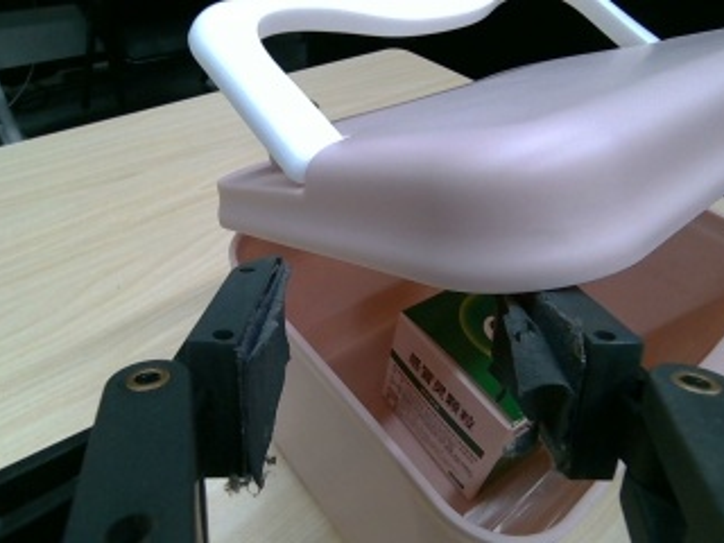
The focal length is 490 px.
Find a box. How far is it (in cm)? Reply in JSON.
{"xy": [458, 412], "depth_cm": 22.9}
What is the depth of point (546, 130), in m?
0.083
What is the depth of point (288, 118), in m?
0.133
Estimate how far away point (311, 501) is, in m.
0.248
